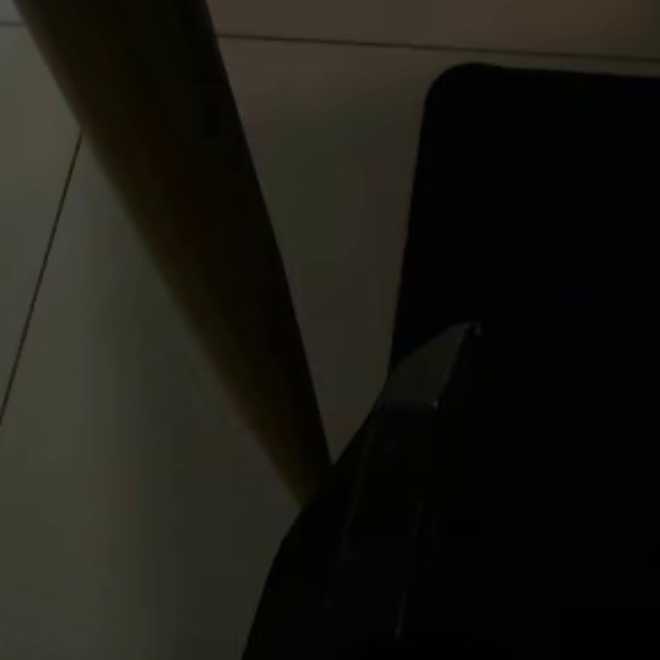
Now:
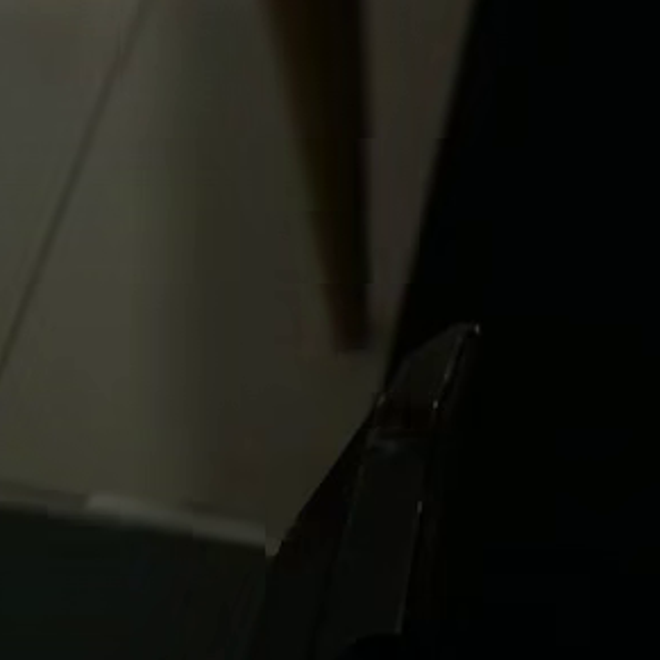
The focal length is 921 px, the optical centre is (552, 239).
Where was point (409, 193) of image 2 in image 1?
[371, 349]
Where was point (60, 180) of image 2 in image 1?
[0, 365]
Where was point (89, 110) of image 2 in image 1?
[25, 284]
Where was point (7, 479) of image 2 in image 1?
out of view
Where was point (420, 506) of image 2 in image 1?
on the gripper
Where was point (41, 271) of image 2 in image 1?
out of view
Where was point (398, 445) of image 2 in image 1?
on the gripper
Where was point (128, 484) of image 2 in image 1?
out of view
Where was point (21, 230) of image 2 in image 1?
out of view
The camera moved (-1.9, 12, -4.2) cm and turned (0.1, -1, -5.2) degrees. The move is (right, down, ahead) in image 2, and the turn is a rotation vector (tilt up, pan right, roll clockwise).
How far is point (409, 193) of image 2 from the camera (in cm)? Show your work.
Same point in image 1: (371, 349)
Lens distortion: small
Corrected for the turn = (371, 349) rotated by (-0.1, 1, 5.2) degrees = (378, 334)
Parallax in y = 334 - 193 = 141 px
Pixels from centre = 334 - 239 = 95 px
Depth = (focal length * move down - pixels from centre * move ahead) / parallax = (921 * 12 - 95 * (-4.2)) / 141 = (11052 - (-399)) / 141 = 11451 / 141 = 81.2 cm
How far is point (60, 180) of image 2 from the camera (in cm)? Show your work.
Same point in image 1: (0, 365)
Lens distortion: small
Corrected for the turn = (0, 365) rotated by (-0.1, 1, 5.2) degrees = (12, 316)
Parallax in y = 316 - 180 = 136 px
Pixels from centre = 316 - 239 = 77 px
Depth = (focal length * move down - pixels from centre * move ahead) / parallax = (921 * 12 - 77 * (-4.2)) / 136 = (11052 - (-323.4)) / 136 = 11375.4 / 136 = 83.6 cm
